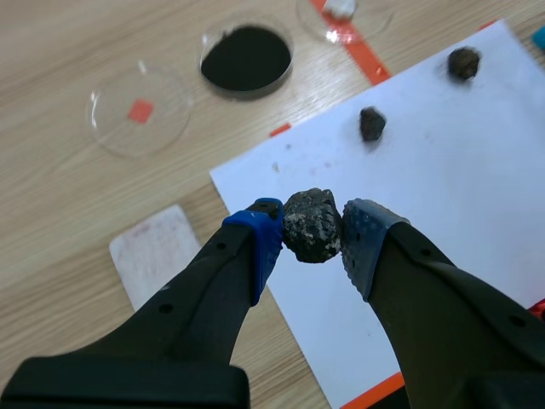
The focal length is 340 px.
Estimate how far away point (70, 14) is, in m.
0.33
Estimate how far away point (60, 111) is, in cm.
29.8
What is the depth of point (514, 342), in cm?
6.3
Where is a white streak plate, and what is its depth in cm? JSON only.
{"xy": [158, 250], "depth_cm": 24.6}
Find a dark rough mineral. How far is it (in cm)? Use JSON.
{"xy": [312, 223], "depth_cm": 12.8}
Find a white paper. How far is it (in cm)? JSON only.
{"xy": [443, 180], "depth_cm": 26.4}
